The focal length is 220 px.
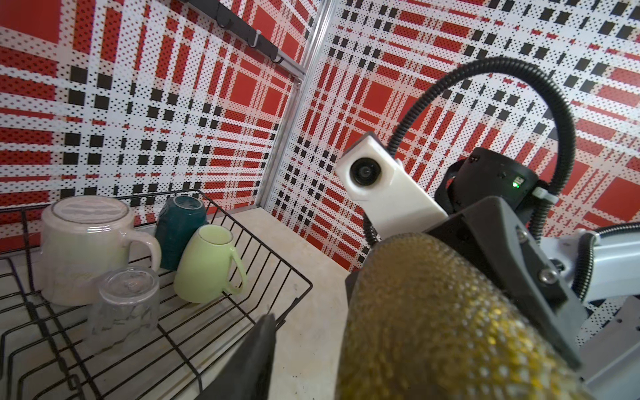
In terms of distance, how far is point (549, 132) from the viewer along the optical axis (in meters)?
0.516

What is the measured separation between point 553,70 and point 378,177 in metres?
0.644

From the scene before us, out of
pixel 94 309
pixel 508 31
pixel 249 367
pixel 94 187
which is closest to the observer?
pixel 249 367

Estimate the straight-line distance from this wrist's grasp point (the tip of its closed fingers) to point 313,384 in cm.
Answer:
36.1

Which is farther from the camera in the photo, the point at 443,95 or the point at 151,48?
the point at 443,95

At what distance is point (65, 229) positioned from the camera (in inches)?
10.15

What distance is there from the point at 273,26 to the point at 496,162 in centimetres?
60.5

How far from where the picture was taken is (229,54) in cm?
51.8

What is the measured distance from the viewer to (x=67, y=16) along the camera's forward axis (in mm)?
308

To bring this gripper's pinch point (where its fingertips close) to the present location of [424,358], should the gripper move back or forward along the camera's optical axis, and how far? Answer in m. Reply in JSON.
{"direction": "back", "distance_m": 0.041}

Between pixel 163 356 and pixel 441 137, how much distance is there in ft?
2.343

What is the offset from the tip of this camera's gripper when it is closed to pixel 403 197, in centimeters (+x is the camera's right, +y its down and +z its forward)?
(5.4, -5.1, 5.8)

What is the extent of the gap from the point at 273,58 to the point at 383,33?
0.324m

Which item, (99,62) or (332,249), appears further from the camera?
(332,249)

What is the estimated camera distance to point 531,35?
51.0 centimetres

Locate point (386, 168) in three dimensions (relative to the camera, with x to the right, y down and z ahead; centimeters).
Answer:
(4.1, -1.8, 14.8)

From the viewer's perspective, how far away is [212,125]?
578mm

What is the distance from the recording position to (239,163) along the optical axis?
2.358 ft

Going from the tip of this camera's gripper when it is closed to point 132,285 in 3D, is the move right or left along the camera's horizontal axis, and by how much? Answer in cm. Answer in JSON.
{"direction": "left", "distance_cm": 24.0}

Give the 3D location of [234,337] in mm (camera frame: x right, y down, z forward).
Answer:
(-153, 221, 379)

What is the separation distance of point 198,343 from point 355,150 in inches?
15.04

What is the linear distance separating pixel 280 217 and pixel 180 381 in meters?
0.589

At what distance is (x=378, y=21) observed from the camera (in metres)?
0.644

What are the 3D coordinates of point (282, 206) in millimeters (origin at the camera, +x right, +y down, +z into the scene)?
(-161, 29, 858)

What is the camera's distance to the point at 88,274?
0.916 feet

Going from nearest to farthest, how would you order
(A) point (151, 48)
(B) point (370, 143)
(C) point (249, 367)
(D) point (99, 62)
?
1. (C) point (249, 367)
2. (B) point (370, 143)
3. (D) point (99, 62)
4. (A) point (151, 48)
